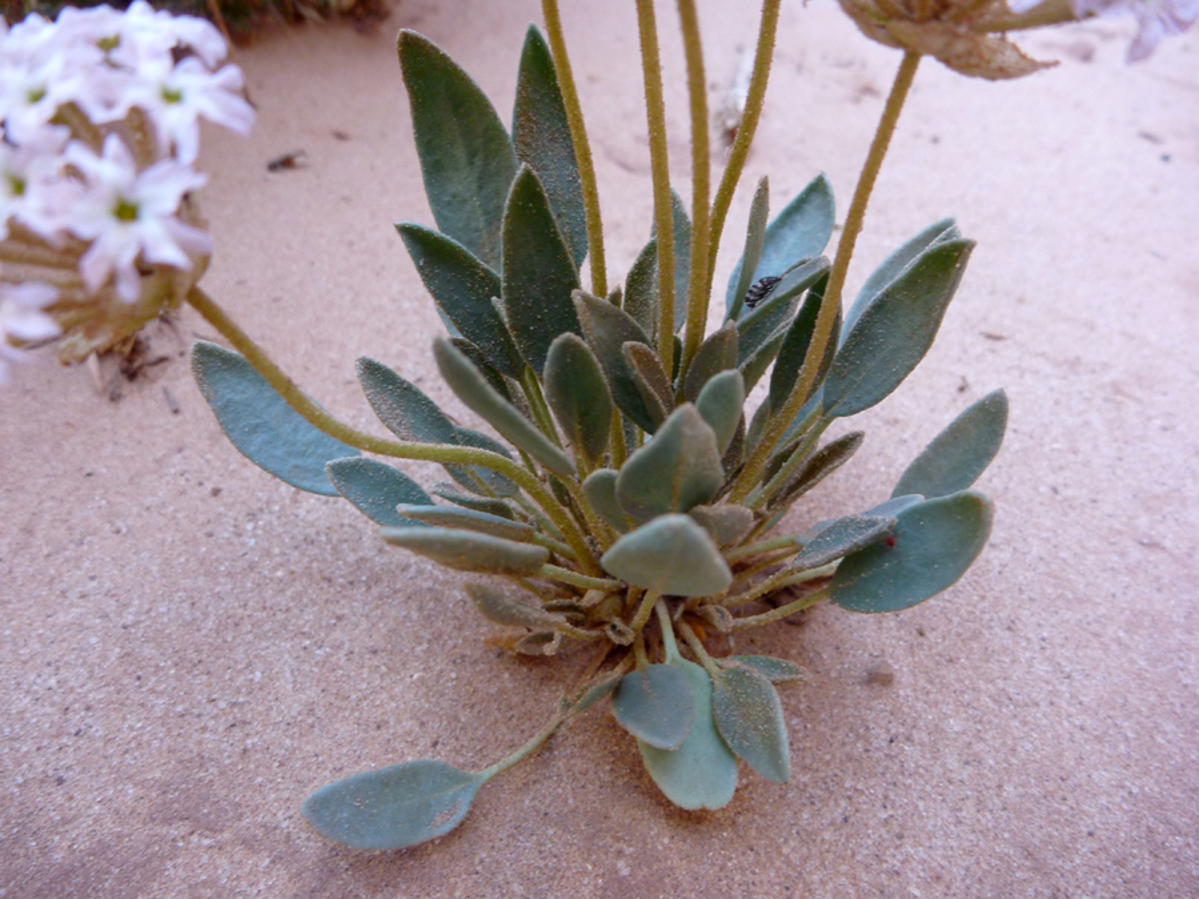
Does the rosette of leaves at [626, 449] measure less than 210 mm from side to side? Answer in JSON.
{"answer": true}
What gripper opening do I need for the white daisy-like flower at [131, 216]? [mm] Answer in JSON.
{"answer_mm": 11}
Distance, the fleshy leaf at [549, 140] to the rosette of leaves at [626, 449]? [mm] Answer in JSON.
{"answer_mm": 38}
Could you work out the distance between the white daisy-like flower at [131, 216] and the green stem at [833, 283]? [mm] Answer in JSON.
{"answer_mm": 62}
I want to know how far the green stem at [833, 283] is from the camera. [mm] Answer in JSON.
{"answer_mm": 110}
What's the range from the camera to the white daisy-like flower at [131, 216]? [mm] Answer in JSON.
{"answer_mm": 90}
